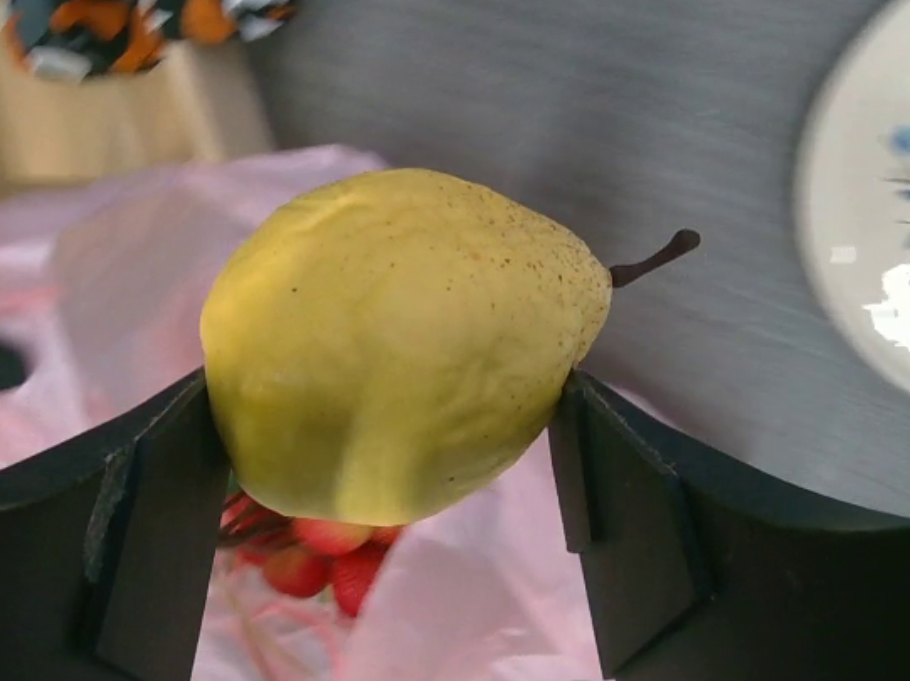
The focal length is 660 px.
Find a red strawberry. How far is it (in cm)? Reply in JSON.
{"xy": [327, 537], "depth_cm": 30.3}
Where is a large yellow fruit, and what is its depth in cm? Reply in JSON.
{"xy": [397, 327], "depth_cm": 11.3}
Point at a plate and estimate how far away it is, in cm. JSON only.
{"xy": [872, 179], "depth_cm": 27.6}
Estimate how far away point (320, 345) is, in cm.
11.3
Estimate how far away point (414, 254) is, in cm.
11.7
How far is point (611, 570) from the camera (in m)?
0.113
